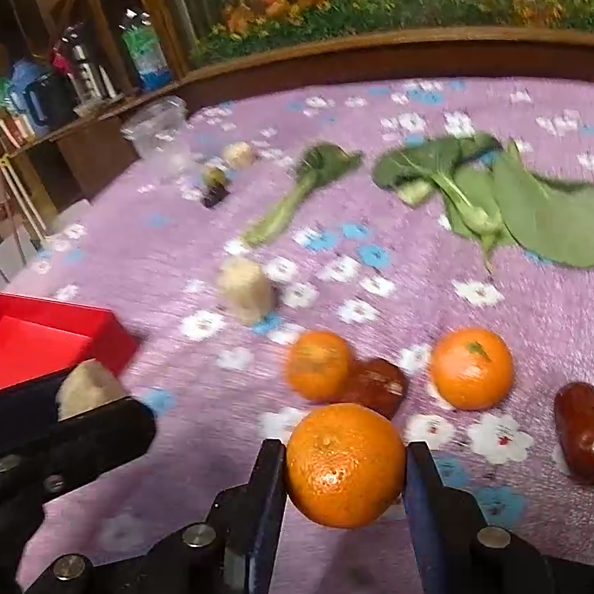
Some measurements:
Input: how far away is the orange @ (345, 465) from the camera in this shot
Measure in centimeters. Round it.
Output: 10 centimeters.
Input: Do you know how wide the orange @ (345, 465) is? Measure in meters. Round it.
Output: 0.03 meters.
